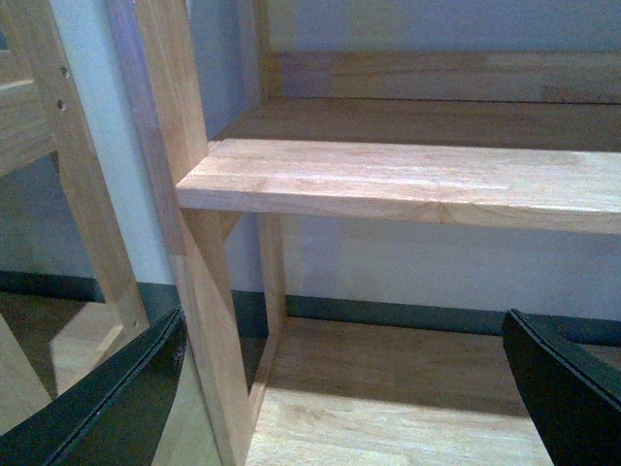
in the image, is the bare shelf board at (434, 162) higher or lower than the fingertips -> The bare shelf board at (434, 162) is higher in the image.
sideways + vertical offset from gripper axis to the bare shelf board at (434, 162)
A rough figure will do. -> You'd move 9 cm to the right and 3 cm down.
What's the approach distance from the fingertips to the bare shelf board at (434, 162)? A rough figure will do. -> Roughly 22 cm.
